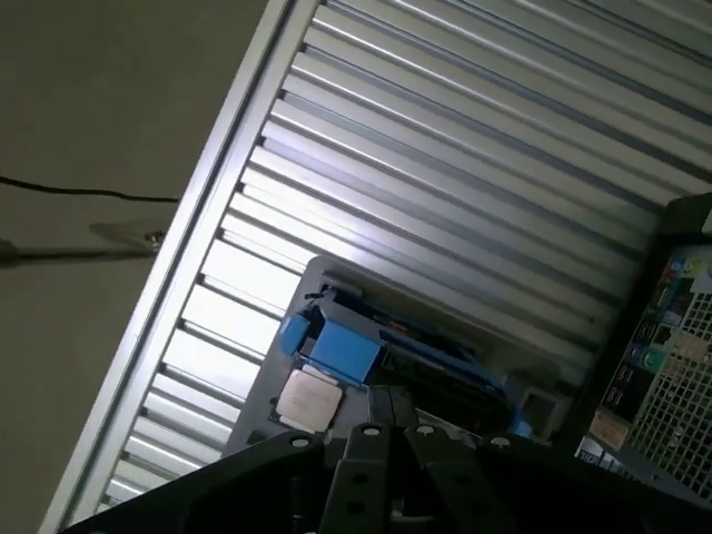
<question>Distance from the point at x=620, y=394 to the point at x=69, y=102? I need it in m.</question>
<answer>Close to 1.357 m.</answer>
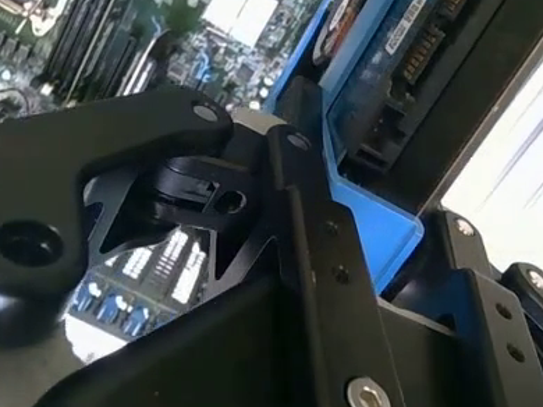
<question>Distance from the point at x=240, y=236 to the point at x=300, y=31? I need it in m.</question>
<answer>Close to 0.337 m.</answer>
